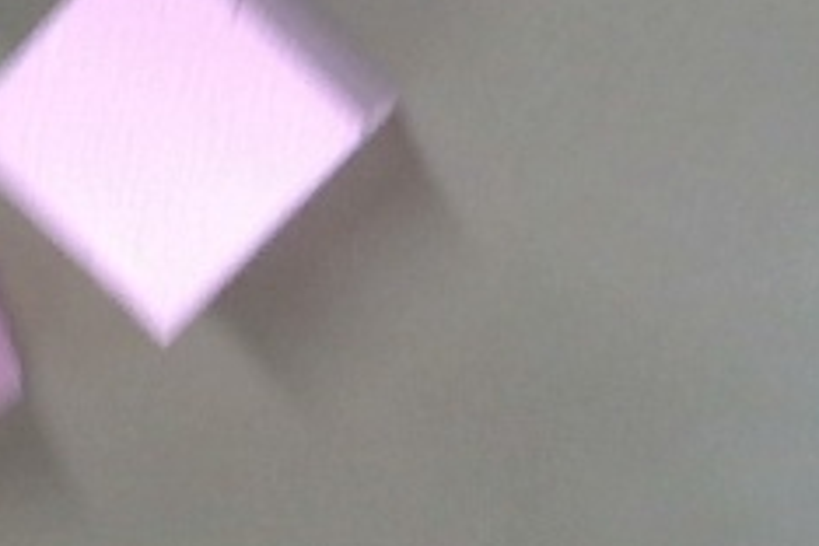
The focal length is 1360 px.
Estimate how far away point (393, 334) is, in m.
0.334
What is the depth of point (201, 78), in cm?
26.8
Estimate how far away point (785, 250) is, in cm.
32.0
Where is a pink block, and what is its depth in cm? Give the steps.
Pixel: (183, 106)
Endpoints: (60, 8), (282, 221)
Apparent size = √((282 - 60)² + (221 - 8)²) = 308 px
True size ≈ 6.1 cm
Depth = focal length · true size / apparent size = 1360 · 6.1 / 308 = 26.9 cm
